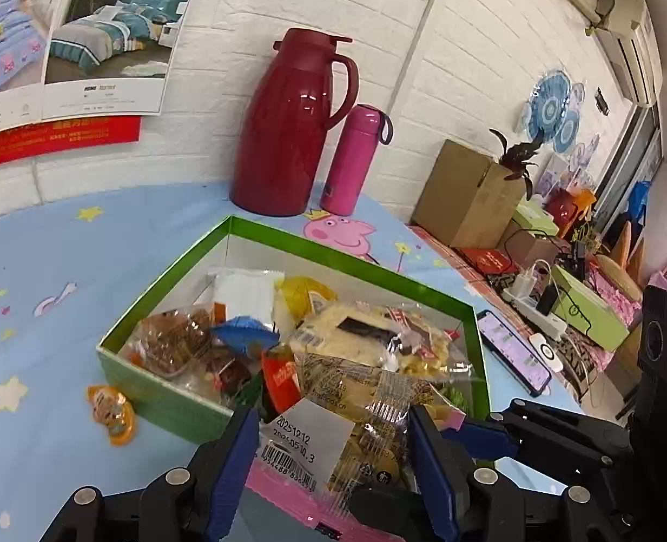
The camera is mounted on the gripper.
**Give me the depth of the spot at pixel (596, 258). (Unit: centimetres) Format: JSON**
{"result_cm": 145.8}

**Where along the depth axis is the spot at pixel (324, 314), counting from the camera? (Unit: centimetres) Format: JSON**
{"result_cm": 25.7}

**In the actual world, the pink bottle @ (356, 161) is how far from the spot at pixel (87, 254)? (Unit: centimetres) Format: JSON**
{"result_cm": 41.7}

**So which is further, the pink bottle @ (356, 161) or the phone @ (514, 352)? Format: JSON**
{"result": "pink bottle"}

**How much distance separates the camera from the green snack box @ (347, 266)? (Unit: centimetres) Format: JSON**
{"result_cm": 33.9}

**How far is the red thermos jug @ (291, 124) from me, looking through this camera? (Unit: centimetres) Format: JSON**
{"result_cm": 44.3}

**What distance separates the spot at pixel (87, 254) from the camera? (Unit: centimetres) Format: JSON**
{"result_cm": 32.1}

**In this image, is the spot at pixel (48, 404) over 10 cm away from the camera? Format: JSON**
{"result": true}

